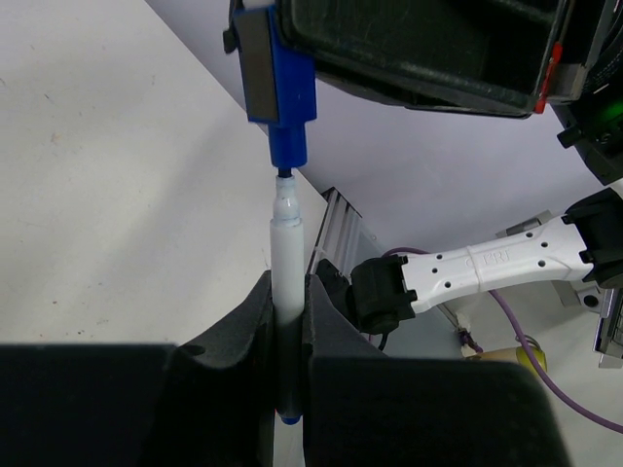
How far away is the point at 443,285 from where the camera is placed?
1.442 ft

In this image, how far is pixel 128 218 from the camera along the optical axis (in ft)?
1.280

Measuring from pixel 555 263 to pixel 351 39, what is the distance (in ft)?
1.381

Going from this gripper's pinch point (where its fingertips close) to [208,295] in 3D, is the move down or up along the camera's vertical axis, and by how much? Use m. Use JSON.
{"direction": "down", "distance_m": 0.049}

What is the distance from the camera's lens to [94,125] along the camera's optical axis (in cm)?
40.4

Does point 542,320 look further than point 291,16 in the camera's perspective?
Yes

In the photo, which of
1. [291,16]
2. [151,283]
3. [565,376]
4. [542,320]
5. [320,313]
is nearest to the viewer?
[291,16]

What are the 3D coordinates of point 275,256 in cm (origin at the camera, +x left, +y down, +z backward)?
(0.9, 0.5, -10.0)

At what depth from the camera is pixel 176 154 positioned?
47.7cm

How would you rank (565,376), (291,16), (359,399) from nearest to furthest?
(359,399)
(291,16)
(565,376)

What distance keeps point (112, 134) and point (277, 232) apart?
397 mm

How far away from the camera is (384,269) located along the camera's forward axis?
0.467 metres

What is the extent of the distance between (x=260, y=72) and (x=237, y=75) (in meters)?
0.613

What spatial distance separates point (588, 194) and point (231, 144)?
611 mm

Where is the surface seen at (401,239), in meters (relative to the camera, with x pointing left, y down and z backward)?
(-0.193, 0.008, -0.808)

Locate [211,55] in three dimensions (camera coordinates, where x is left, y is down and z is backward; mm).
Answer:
(162, -297, -623)

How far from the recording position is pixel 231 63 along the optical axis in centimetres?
62.4

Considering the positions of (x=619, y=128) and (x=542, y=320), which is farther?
(x=542, y=320)

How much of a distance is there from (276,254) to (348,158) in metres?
0.629

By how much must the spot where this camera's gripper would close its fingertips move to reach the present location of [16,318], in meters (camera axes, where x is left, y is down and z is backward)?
(0.216, 0.045, -0.135)

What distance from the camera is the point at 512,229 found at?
718mm

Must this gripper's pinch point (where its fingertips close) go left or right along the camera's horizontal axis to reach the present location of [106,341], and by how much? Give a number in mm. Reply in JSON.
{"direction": "left", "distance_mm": 170}

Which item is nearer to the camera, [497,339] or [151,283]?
[151,283]

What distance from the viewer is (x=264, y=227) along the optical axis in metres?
0.550

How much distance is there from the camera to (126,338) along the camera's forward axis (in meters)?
0.340

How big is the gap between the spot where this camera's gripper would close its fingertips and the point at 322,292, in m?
0.031

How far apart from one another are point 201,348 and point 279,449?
399mm
